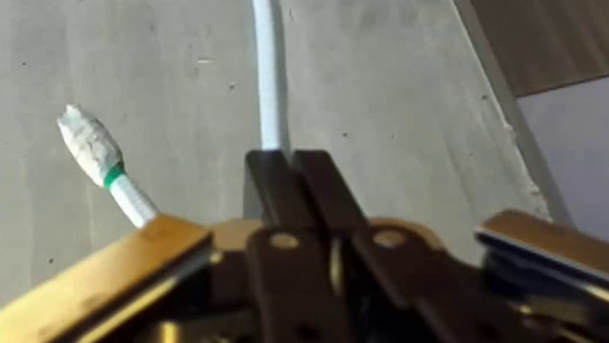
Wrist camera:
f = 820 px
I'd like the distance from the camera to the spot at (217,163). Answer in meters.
about 0.634 m
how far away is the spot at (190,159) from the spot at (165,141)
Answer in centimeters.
about 2.8 cm
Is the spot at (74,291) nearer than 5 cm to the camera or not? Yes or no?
no
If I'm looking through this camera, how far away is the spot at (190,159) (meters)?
about 0.640 m
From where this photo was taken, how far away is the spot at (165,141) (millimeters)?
about 650 mm
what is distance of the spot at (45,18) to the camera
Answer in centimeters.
about 72.7 cm
